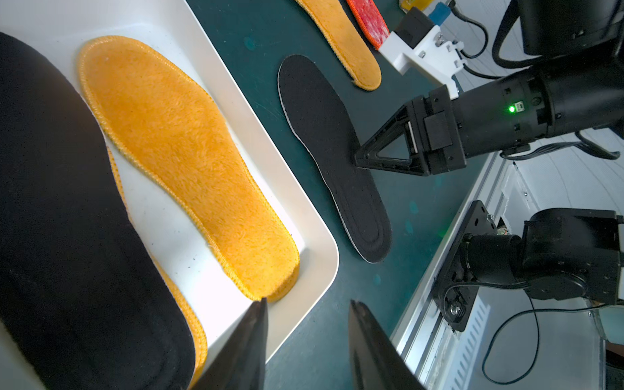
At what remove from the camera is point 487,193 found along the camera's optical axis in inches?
16.36

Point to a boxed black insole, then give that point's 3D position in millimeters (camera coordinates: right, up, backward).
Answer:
(61, 219), at (-143, -13, -128)

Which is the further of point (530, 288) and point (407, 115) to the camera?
point (530, 288)

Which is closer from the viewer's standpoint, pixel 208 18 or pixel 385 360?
pixel 385 360

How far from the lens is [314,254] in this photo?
8.29 inches

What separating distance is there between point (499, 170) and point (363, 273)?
40.3 centimetres

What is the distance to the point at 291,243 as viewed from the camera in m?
0.209

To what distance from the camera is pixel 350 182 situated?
26.1 cm

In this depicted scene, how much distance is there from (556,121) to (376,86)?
0.637 ft

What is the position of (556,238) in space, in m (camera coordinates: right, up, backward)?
(0.268, -0.045, -0.249)

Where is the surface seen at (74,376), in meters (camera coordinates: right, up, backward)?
(-0.129, -0.092, -0.124)

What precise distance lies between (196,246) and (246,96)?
136mm

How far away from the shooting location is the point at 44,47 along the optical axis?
0.484ft

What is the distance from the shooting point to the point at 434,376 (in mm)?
273

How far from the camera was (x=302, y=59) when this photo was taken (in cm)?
25.7

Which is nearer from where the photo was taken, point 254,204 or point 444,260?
point 254,204

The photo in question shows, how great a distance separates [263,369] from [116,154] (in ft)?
0.545

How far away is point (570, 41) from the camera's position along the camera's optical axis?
13.8 cm
